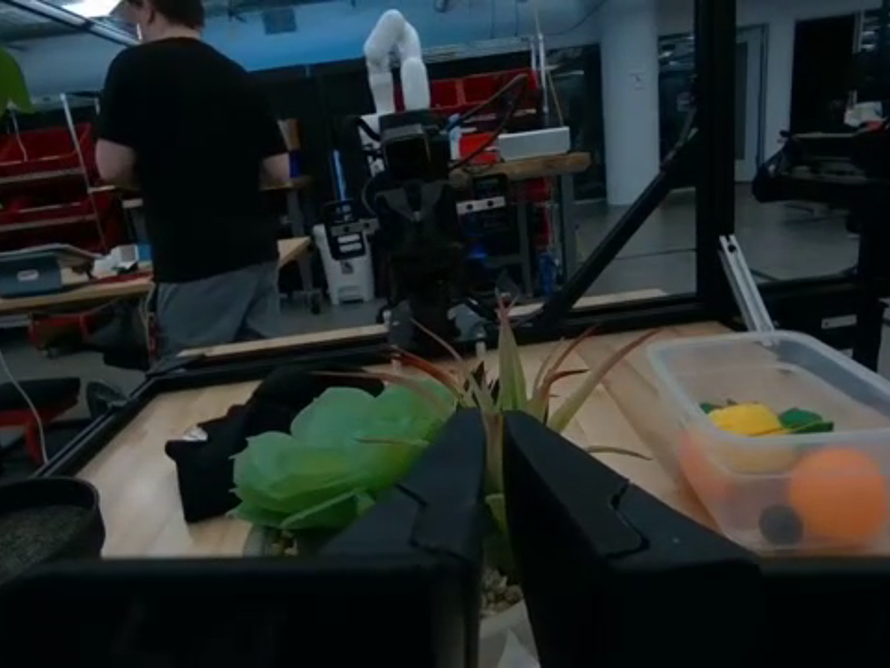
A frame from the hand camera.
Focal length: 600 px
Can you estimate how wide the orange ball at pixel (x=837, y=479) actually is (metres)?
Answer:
About 0.06 metres
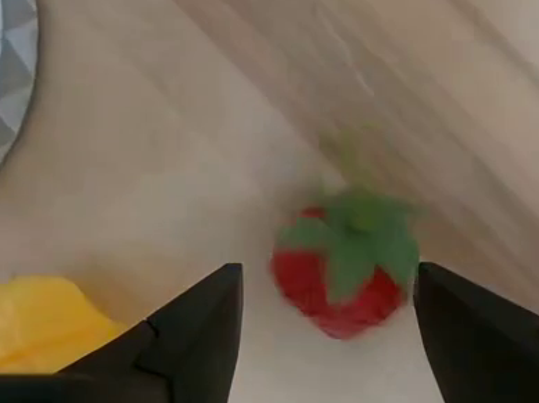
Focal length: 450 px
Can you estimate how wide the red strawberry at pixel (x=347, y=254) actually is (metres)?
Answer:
About 0.04 metres
